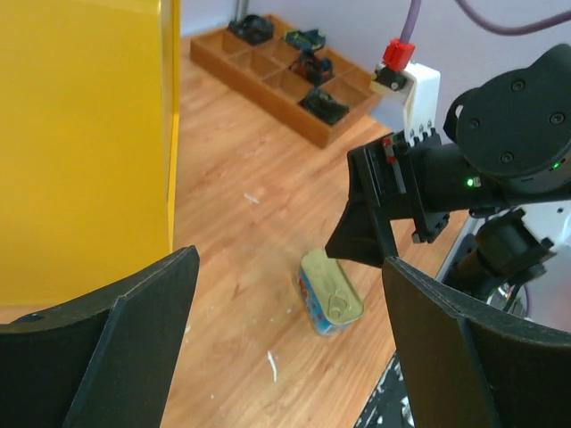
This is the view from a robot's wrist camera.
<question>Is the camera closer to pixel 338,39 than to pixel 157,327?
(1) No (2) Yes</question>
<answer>1</answer>
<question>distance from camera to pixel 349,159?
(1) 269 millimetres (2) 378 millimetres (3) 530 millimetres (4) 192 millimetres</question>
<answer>1</answer>
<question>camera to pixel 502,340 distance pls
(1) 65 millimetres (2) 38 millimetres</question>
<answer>1</answer>
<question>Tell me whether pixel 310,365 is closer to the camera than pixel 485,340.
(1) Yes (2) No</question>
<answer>2</answer>
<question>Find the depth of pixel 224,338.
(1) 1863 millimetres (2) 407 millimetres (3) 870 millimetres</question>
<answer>2</answer>
